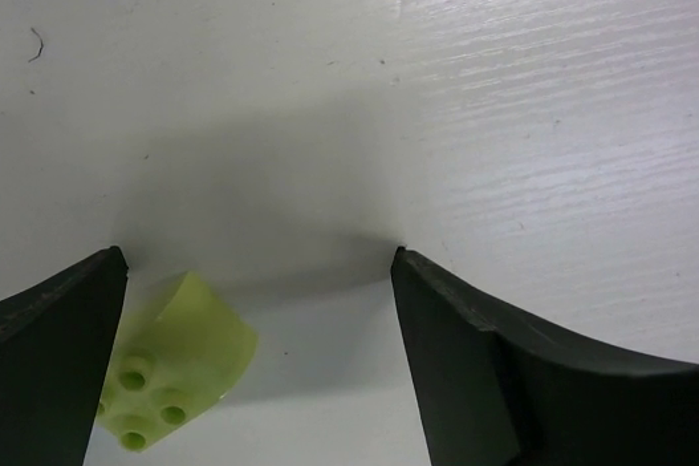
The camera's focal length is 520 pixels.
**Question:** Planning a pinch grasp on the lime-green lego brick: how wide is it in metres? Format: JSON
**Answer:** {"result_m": 0.032}

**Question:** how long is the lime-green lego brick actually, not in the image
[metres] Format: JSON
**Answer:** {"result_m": 0.048}

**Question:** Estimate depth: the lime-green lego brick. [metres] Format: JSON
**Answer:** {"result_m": 0.138}

